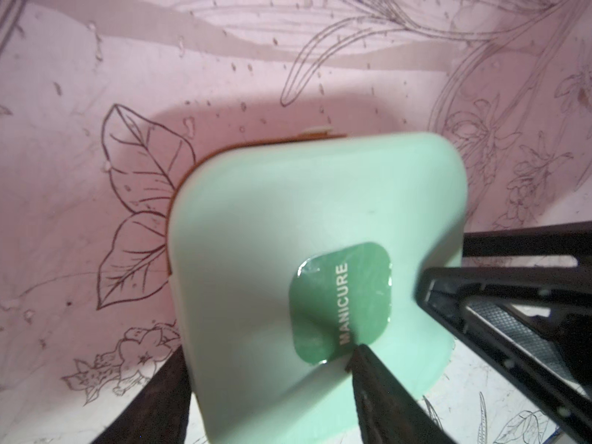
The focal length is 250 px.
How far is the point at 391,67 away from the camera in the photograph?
0.103 m

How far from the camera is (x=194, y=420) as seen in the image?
4.10 inches

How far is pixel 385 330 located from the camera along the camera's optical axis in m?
0.100

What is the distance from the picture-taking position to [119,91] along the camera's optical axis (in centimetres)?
7.0

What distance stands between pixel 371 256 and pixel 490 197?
0.324ft

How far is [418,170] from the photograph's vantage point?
86 millimetres

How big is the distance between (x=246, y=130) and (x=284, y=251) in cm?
4.4

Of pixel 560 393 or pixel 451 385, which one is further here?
pixel 451 385

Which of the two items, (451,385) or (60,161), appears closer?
(60,161)

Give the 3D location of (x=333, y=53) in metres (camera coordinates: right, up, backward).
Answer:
(0.013, 0.058, -0.093)

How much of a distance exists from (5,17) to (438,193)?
0.451ft

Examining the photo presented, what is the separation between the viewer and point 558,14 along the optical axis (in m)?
0.131

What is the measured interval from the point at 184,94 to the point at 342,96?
0.058 m

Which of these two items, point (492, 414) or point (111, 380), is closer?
point (111, 380)

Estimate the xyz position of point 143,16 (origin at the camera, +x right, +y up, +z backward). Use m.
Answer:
(-0.045, 0.057, -0.069)

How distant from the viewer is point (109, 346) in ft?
0.278

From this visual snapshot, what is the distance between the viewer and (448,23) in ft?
0.356
